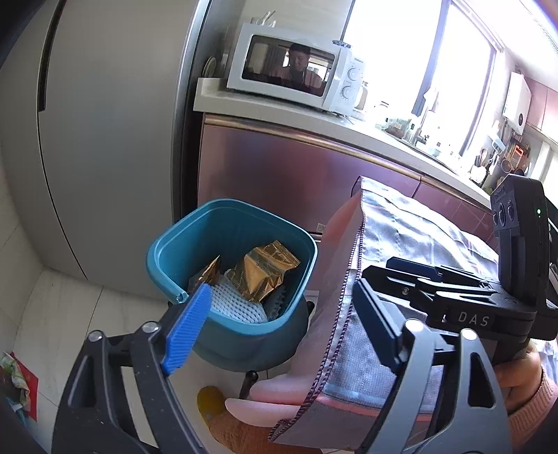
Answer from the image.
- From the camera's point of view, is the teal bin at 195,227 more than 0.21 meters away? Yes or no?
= yes
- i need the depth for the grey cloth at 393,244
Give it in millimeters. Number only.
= 268
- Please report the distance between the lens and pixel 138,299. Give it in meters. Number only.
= 0.764
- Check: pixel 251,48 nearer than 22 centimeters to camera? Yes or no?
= no
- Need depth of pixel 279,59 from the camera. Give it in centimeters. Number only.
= 53.8
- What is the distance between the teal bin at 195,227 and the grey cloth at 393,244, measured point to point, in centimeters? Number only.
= 29.1
